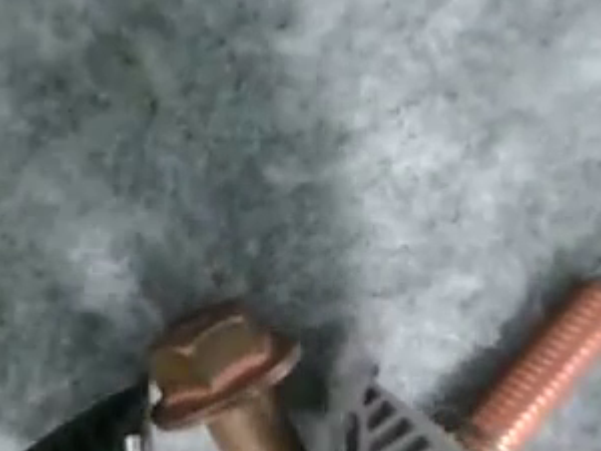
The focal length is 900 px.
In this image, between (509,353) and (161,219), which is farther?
(509,353)

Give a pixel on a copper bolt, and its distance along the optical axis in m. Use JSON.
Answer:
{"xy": [251, 449], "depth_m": 0.116}

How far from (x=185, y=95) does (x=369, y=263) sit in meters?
0.035

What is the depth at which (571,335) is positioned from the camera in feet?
0.424

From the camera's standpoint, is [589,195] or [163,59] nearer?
[163,59]

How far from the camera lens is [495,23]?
12.4 cm

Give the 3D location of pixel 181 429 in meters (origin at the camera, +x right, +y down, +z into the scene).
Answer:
(-0.015, 0.026, 0.111)

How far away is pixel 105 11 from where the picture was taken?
0.106m

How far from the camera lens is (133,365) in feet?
0.382

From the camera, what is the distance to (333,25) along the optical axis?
116 millimetres

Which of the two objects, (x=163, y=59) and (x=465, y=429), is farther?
(x=465, y=429)

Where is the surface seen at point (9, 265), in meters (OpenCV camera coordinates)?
(-0.036, 0.005, 0.108)

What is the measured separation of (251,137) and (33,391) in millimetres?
43

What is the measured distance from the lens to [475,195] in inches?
5.07

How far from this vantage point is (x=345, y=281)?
0.409 ft

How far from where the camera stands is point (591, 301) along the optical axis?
13.1 cm

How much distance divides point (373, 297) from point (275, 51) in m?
0.036

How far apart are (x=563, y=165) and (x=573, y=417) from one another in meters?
0.040
